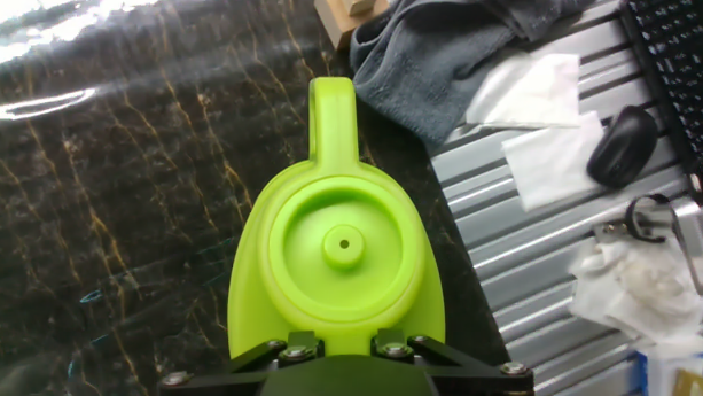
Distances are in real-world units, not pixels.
The vector from the point at (696, 70) to the point at (524, 307) has a length of 36.4 cm.
The range from the camera to the point at (603, 109) is 64.2 cm.
The direct distance between the point at (400, 163) and the point at (537, 378) works out to 30.1 cm.
From the look of it, the point at (555, 24) is 63.6 cm from the camera.
The straight-line distance between the point at (555, 24) and the point at (579, 352) is 39.9 cm.
From where the picture was taken, the point at (579, 352) is about 62.4 cm away.
